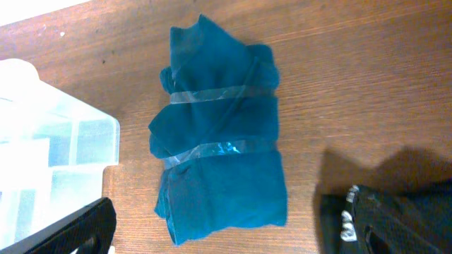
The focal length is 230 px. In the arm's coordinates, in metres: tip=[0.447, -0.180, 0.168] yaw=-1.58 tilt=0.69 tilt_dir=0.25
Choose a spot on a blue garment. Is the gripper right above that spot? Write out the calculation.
Blue garment: at (223, 191)
Going straight down, the gripper lands at: (251, 193)
Offset right in the image ≈ -0.025 m
Offset up in the image ≈ 0.003 m
Image right, in the arm's axes = (cos(yaw), sin(yaw)) = (cos(-1.58), sin(-1.58)) = (-0.009, -1.000)
Image up, in the arm's axes = (-sin(yaw), cos(yaw)) = (1.000, -0.009)
Move = offset right · image right + offset up · image up = -0.025 · (-0.009, -1.000) + 0.003 · (1.000, -0.009) = (0.003, 0.025) m
New position = tip + move = (0.447, -0.180) + (0.003, 0.025) = (0.450, -0.155) m
Distance to move = √(0.003² + 0.025²) = 0.025 m
Lined up (within 0.02 m)? 0.025 ≥ 0.02, so no
